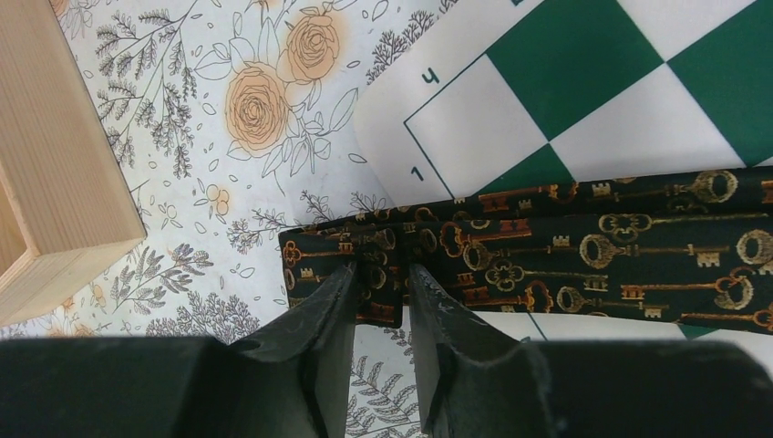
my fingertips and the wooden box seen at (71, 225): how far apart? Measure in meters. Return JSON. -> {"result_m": 0.172}
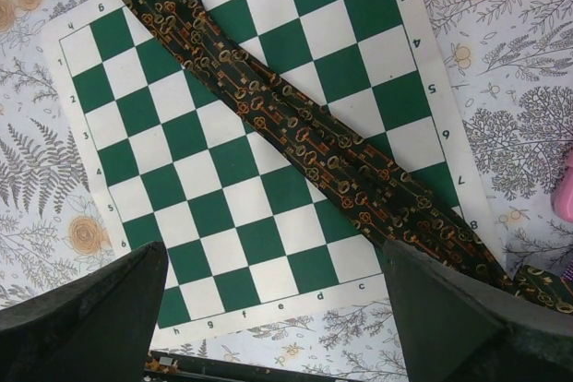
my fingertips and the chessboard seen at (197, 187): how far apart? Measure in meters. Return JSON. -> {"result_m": 0.229}
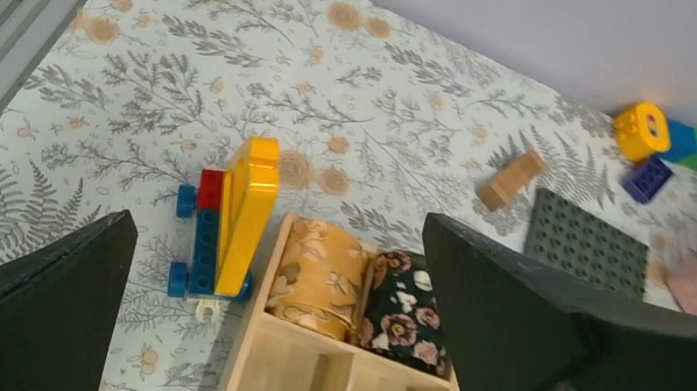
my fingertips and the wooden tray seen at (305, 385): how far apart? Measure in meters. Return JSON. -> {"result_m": 0.281}
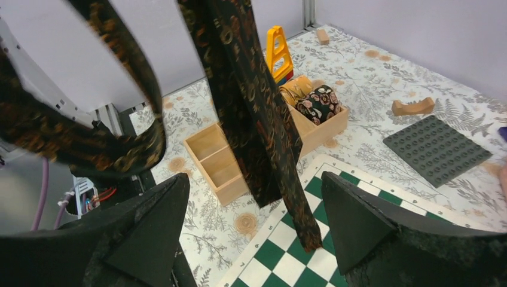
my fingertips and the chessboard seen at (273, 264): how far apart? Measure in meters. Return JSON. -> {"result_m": 0.299}
